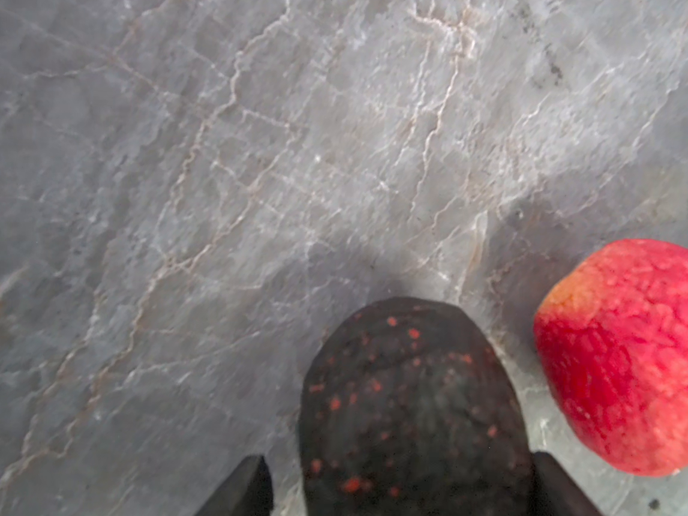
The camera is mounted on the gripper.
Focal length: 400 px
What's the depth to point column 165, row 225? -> about 11.6 cm
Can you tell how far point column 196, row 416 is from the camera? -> about 11.7 cm
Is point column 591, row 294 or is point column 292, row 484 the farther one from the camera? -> point column 292, row 484
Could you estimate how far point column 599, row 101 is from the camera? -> about 12.0 cm
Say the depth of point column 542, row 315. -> about 10.0 cm
